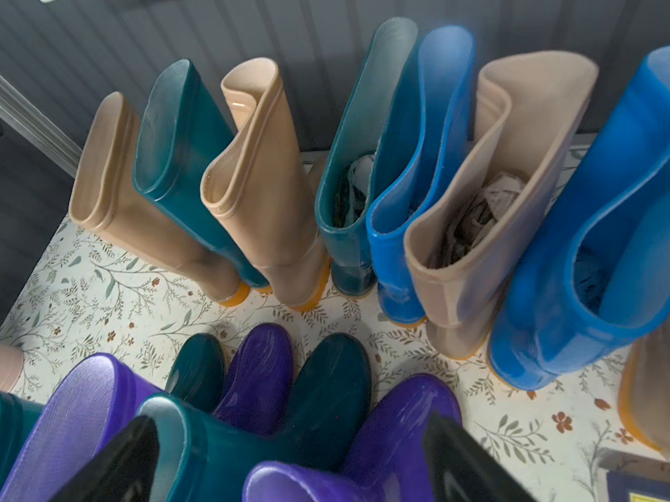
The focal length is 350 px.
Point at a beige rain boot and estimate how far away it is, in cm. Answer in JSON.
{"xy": [257, 195], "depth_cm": 29.1}
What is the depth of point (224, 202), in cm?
24.9
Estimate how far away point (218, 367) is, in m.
0.450
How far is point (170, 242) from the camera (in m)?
0.383
